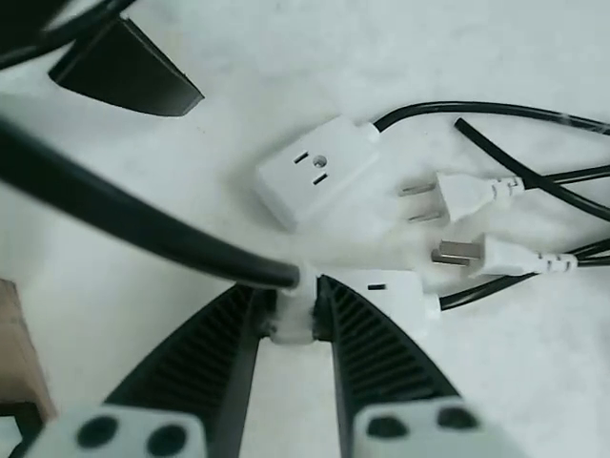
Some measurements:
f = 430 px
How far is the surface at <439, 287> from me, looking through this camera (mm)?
Maybe 184 mm.
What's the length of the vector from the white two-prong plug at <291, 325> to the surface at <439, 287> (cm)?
It's about 8.6 cm.
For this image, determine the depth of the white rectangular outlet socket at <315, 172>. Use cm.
17.3 cm from the camera.
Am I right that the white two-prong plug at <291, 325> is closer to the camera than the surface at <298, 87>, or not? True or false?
True.
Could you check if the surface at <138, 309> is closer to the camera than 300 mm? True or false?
True.
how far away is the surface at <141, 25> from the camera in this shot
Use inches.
8.9 in, roughly.
